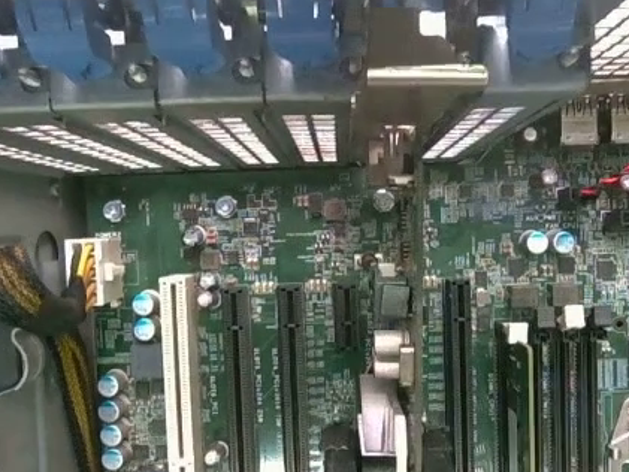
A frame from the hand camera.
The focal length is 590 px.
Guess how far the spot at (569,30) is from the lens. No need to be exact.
Around 10 centimeters.

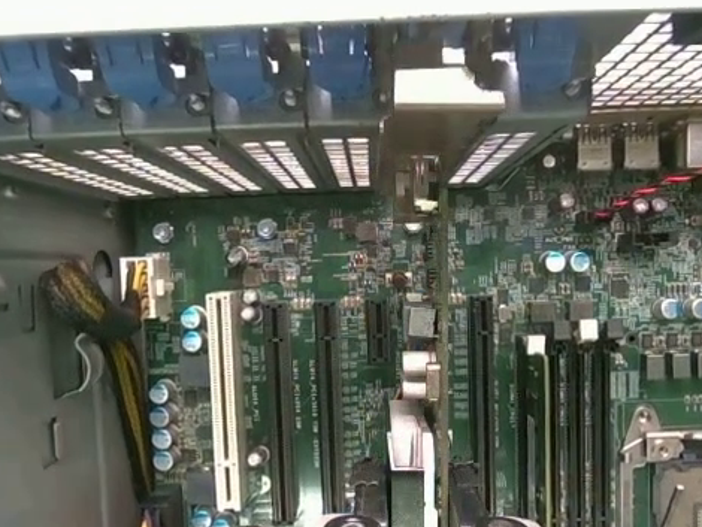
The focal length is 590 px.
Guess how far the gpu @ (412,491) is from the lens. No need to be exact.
Around 13 centimeters.

